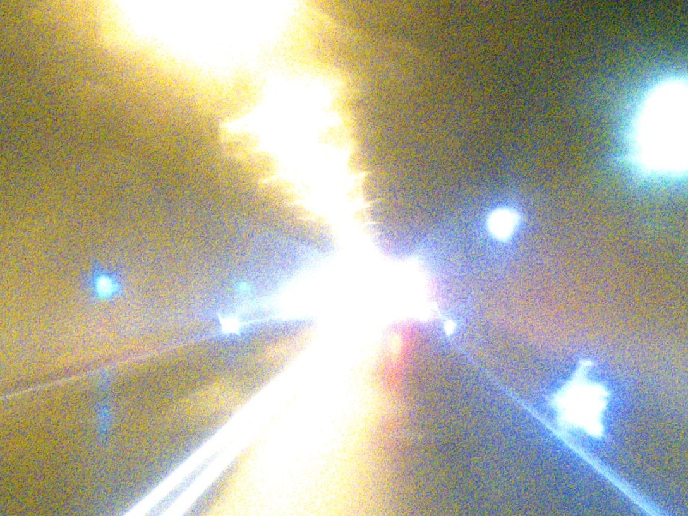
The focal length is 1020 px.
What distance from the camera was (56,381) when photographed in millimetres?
16228

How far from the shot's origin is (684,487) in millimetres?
7273

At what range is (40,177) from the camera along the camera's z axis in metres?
19.9

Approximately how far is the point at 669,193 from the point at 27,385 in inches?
365

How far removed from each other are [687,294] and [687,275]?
0.21 metres

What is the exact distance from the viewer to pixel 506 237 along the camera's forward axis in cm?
2988

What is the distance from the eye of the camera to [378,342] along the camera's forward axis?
37093mm

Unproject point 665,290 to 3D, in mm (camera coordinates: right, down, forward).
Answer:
(4064, 398, 12668)

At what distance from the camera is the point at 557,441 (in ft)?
33.8

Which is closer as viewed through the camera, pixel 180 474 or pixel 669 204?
pixel 180 474

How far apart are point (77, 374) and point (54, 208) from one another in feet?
16.9

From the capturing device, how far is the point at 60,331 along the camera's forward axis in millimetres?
20854

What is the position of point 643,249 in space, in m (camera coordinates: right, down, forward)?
(4.17, -0.12, 13.98)

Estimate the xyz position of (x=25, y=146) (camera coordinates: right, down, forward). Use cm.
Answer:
(-567, -190, 1868)

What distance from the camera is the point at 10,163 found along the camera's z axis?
1866 centimetres

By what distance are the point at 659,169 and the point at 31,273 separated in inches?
497

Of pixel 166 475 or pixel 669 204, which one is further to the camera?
pixel 669 204

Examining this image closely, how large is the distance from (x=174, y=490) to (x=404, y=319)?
29630 mm

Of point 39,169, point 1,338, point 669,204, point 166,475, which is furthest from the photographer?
point 39,169

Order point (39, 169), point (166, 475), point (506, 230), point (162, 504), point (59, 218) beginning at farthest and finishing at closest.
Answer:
1. point (506, 230)
2. point (59, 218)
3. point (39, 169)
4. point (166, 475)
5. point (162, 504)

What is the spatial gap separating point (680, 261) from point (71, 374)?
389 inches

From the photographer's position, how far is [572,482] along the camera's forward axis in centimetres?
839
